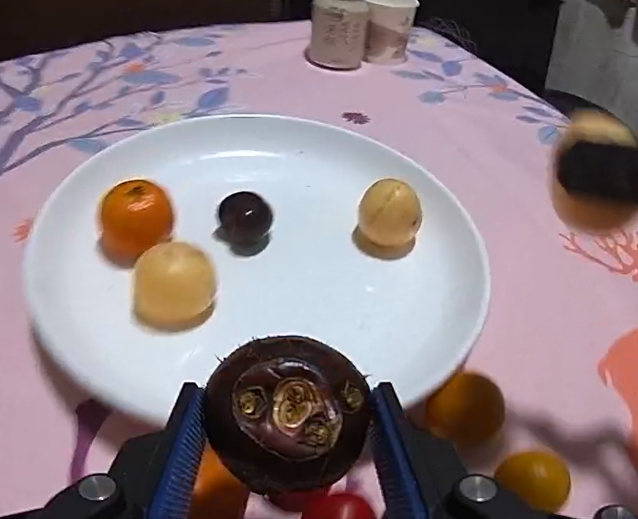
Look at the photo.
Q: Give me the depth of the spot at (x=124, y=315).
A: 23.8 cm.
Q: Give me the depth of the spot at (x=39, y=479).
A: 17.3 cm.
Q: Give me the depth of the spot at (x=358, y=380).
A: 11.4 cm.
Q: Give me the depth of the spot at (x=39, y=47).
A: 105.7 cm.
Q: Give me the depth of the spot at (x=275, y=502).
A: 18.6 cm.
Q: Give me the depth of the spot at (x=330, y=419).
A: 10.4 cm.
